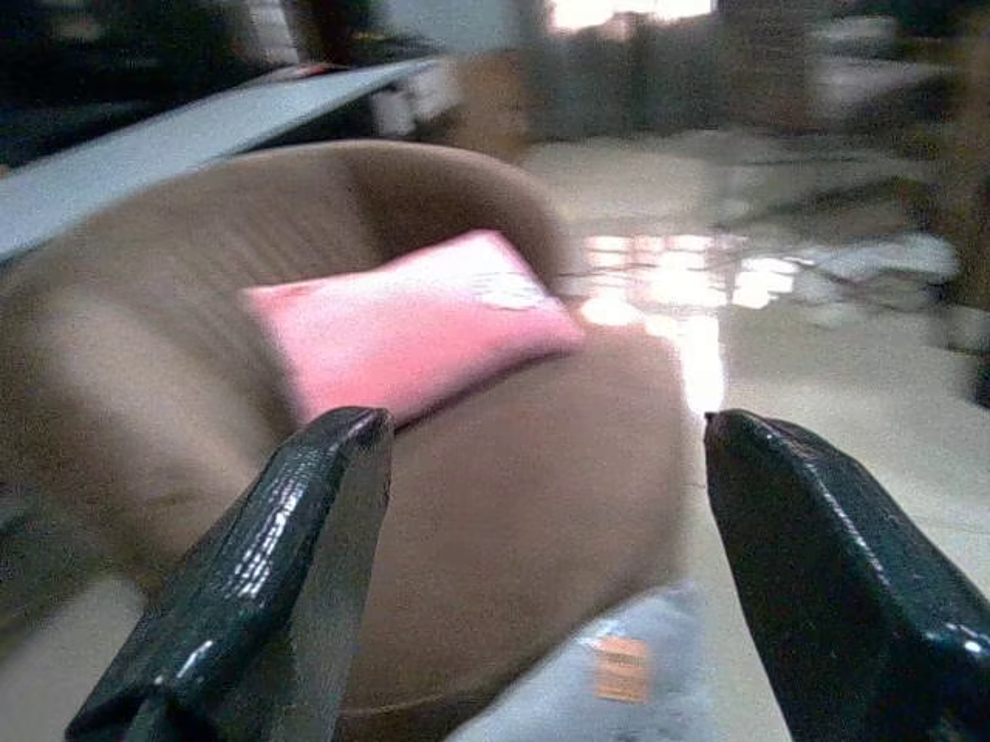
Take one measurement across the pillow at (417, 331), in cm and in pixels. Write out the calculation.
Real span ≈ 36.6 cm
Edges: (285, 365), (553, 298)
Span in the image = sqrt((553 - 285)^2 + (365 - 298)^2) = 276 px
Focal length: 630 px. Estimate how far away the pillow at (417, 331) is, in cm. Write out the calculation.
Depth = focal length * real span / span in the image = 630 * 36.6 / 276 = 83.5 cm
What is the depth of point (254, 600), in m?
0.058
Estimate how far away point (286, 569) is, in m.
0.062
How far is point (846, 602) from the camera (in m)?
0.065
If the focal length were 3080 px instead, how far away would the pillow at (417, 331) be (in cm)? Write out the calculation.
Depth = focal length * real span / span in the image = 3080 * 36.6 / 276 = 408.4 cm
